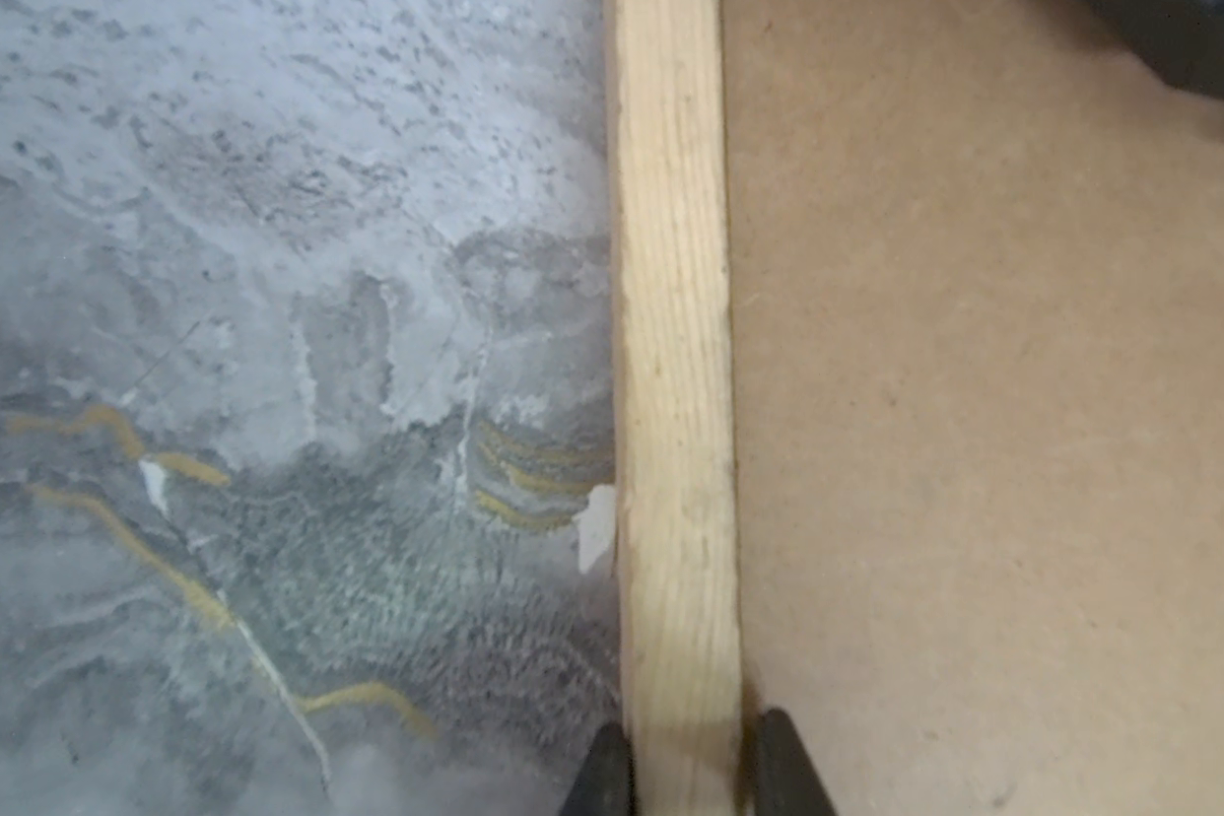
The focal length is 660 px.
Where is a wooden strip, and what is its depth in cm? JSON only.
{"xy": [682, 674], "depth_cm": 8.9}
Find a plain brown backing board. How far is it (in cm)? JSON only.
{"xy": [1200, 444], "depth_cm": 10.5}
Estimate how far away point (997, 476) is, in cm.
10.2
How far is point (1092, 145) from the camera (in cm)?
10.2
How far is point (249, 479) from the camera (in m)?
0.096
